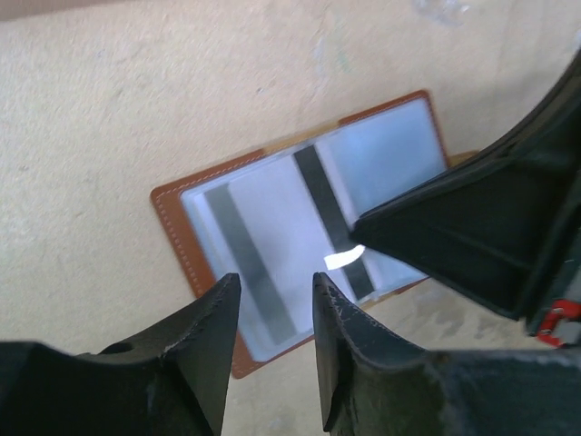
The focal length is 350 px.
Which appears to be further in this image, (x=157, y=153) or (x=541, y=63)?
(x=541, y=63)

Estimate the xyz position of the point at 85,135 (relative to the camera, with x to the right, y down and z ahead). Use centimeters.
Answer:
(-9.2, -3.7, 15.3)

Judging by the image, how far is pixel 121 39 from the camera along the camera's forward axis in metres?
0.154

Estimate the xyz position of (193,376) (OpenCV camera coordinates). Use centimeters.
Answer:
(-2.2, 3.4, 7.6)

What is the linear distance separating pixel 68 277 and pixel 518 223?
19.0cm

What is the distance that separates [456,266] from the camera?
0.155m

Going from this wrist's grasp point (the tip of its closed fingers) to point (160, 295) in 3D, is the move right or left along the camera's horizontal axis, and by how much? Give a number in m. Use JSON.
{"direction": "left", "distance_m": 0.057}

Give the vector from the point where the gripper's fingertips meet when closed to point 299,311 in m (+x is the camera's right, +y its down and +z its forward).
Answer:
(0.010, 0.023, 0.038)

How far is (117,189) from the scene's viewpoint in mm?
159

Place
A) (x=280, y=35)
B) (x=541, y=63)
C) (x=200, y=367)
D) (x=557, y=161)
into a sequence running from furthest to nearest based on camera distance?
(x=541, y=63) > (x=280, y=35) > (x=557, y=161) > (x=200, y=367)

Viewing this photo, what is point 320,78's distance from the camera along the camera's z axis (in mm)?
183

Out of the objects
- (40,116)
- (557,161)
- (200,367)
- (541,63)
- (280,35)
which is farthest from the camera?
(541,63)

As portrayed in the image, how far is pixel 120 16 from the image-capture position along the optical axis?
6.02 inches

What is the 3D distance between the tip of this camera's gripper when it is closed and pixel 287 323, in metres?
0.048

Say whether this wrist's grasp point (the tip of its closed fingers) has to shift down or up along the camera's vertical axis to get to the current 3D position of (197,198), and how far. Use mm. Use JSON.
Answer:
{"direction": "up", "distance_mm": 36}

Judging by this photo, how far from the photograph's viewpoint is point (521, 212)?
0.133 metres

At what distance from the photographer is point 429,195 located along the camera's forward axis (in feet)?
0.499

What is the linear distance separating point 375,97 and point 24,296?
0.195 m

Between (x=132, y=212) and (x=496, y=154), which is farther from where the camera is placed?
(x=132, y=212)

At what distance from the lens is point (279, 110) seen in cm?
17.8

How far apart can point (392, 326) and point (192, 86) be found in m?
0.171

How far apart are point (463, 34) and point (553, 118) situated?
0.398 ft

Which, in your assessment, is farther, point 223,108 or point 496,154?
point 223,108

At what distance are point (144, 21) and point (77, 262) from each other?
11.2 centimetres

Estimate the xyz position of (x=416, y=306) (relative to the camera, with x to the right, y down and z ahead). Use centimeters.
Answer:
(7.4, 5.2, 21.5)

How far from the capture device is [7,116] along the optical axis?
14.4 centimetres

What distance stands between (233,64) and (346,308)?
0.423ft
